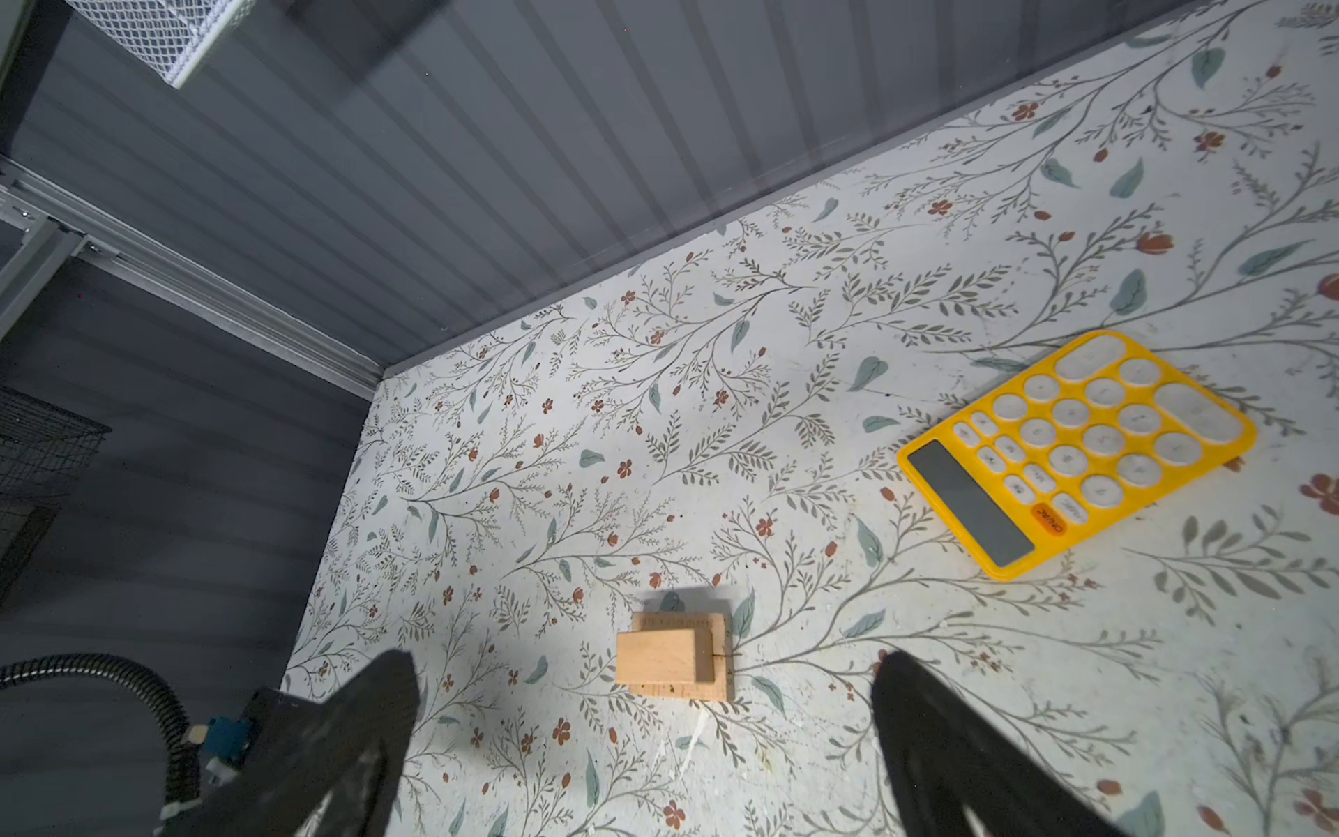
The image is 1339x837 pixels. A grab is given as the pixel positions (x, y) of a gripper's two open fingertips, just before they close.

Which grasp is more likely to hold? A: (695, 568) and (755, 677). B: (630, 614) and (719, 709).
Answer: B

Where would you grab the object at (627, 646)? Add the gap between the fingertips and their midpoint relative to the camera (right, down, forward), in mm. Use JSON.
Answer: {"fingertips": [[677, 601], [677, 715]], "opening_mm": 67, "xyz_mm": [22, 161, 326]}

